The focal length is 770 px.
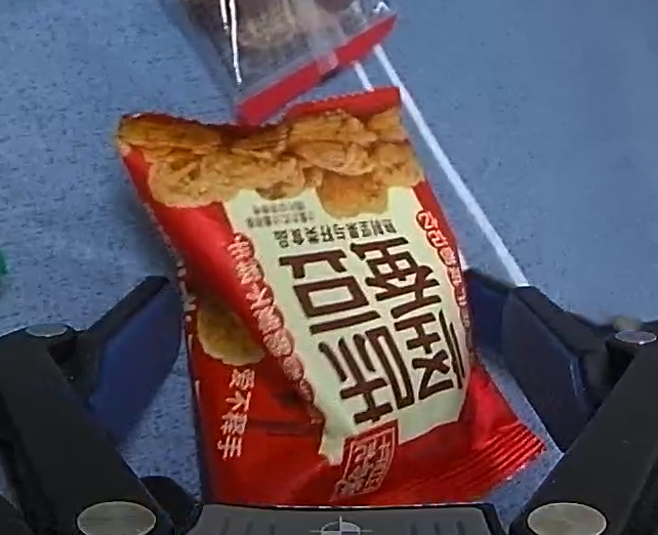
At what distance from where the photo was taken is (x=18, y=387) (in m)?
0.088

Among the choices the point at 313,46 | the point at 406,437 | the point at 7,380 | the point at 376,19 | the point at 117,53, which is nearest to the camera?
the point at 7,380

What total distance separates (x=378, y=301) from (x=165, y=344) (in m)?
0.043

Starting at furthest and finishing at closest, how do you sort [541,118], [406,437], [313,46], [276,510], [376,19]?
[541,118] > [376,19] > [313,46] > [406,437] > [276,510]

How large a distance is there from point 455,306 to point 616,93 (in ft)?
0.724

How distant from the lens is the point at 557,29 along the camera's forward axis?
0.332 metres

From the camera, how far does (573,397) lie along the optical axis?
115mm

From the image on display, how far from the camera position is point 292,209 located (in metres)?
0.154

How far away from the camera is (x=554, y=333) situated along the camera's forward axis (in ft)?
0.406

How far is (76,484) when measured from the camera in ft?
0.235

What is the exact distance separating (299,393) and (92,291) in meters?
0.056

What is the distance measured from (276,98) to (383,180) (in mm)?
61

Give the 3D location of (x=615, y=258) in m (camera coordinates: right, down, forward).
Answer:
(0.107, -0.001, 0.274)

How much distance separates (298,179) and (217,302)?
31 mm

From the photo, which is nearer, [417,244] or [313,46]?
[417,244]

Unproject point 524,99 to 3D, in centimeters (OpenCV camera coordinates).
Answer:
(7.7, -6.4, 28.8)

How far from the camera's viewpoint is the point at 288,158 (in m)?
0.161

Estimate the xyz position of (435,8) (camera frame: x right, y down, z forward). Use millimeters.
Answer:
(41, -99, 283)

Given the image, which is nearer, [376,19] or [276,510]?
[276,510]

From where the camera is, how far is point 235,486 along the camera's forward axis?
143 mm

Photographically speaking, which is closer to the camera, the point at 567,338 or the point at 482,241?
the point at 567,338

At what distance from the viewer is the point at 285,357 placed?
141 mm

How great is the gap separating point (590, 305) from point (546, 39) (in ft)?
0.434
